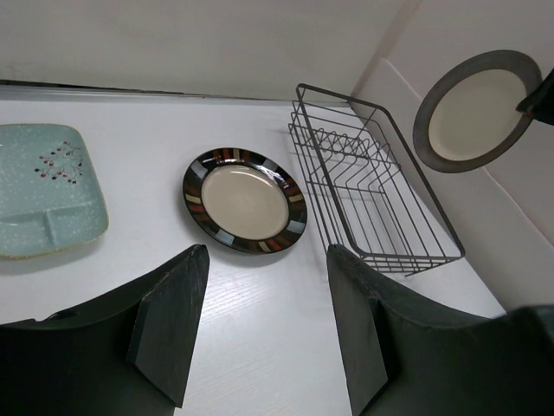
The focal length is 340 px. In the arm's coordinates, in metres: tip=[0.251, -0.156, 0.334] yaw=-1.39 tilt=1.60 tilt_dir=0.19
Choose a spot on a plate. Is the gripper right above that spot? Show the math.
Plate: at (243, 198)
Where the gripper would land: (161, 402)
Error right in the image ≈ 0.068 m
Error up in the image ≈ 0.317 m
Image right, in the arm's axes = (cos(yaw), sin(yaw)) = (cos(-1.39), sin(-1.39)) = (0.180, -0.984)
Image up, in the arm's axes = (-sin(yaw), cos(yaw)) = (0.984, 0.180)
Move = error right · image right + error up · image up = 0.068 · (0.180, -0.984) + 0.317 · (0.984, 0.180) = (0.324, -0.010) m
New position = tip + move = (0.251, -0.156) + (0.324, -0.010) = (0.575, -0.166) m
Length of the move = √(0.324² + (-0.010)²) = 0.324 m
Lined up (within 0.02 m)? 0.324 ≥ 0.02, so no
